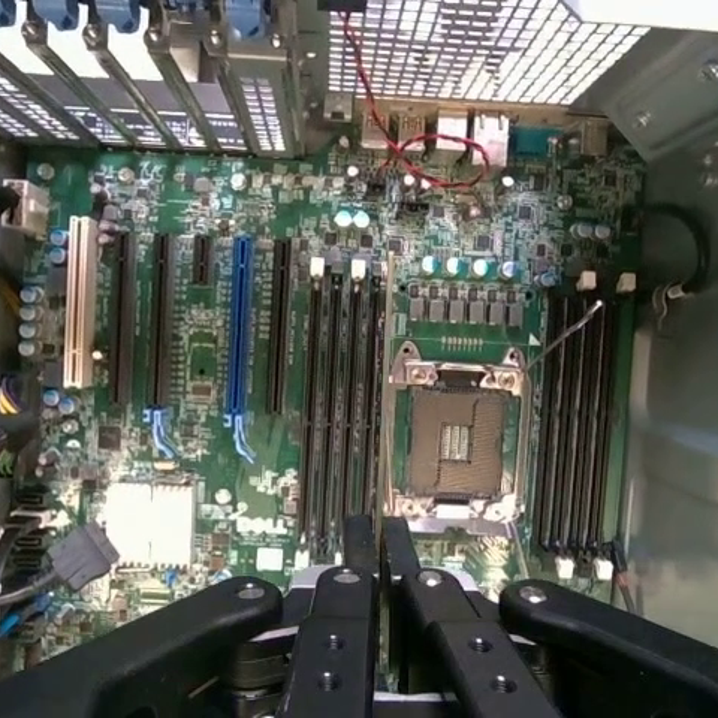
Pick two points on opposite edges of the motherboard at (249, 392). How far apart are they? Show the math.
Real span: about 31.0 cm
Edge pixels: (35, 402), (627, 375)
Apparent span = sqrt((627 - 35)^2 + (402 - 375)^2) = 593 px
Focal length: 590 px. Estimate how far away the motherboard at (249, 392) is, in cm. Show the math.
Distance = focal length * real span / apparent span = 590 * 31.0 / 593 = 30.8 cm
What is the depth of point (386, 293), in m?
0.30
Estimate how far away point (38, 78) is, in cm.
22.0
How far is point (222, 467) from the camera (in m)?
0.31
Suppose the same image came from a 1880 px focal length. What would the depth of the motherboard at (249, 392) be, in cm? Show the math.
Distance = focal length * real span / apparent span = 1880 * 31.0 / 593 = 98.3 cm
